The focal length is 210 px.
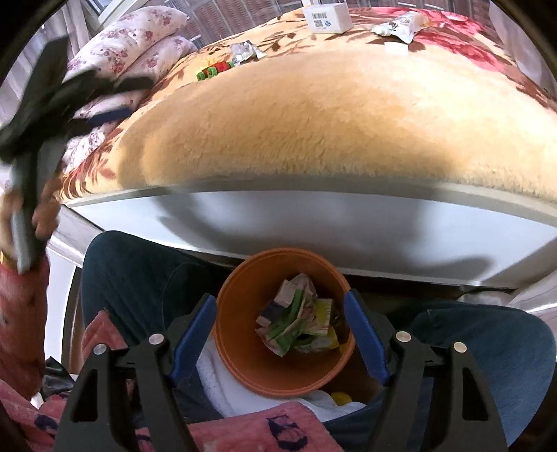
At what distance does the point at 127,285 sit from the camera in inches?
10.34

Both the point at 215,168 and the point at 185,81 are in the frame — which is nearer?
the point at 215,168

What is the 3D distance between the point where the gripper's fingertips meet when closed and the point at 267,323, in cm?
31.9

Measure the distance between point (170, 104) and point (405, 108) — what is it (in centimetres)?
27.2

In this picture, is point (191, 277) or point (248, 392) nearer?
point (248, 392)

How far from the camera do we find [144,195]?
291mm

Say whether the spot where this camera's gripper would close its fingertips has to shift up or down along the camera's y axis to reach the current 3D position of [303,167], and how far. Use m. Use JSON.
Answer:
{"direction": "up", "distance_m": 0.089}

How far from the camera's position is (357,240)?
1.042 feet

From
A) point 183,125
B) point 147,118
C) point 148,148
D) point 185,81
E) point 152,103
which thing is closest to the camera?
point 183,125

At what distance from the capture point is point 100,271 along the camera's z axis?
24.0cm

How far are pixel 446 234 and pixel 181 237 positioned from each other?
605 millimetres

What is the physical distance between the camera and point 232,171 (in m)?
0.171

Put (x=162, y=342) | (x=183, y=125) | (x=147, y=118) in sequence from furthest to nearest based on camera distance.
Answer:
(x=147, y=118) > (x=183, y=125) > (x=162, y=342)

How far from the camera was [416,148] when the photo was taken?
102 millimetres

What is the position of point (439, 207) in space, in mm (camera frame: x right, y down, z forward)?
(165, -36, 176)

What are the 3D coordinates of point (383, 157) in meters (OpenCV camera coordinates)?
(0.064, -0.052, 0.116)

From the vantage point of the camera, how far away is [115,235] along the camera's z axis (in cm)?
29.5

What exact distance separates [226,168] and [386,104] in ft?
0.436

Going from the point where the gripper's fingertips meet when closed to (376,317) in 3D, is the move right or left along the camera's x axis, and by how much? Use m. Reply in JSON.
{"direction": "right", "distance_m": 0.041}

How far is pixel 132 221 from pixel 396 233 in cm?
65.8

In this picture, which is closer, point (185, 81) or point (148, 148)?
point (148, 148)

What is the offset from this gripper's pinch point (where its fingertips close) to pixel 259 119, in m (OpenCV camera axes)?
(-0.016, -0.123, 0.005)

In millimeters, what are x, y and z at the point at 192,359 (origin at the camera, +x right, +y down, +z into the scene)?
(-37, 49, 73)

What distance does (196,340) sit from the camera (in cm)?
8.1

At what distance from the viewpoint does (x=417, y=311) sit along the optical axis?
27.9 cm

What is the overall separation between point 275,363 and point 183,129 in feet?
1.393

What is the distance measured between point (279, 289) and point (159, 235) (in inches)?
17.82
